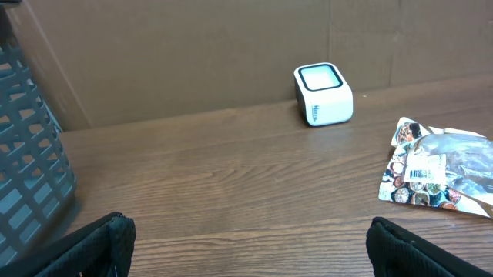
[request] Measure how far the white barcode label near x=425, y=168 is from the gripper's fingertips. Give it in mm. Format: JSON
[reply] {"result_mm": 299}
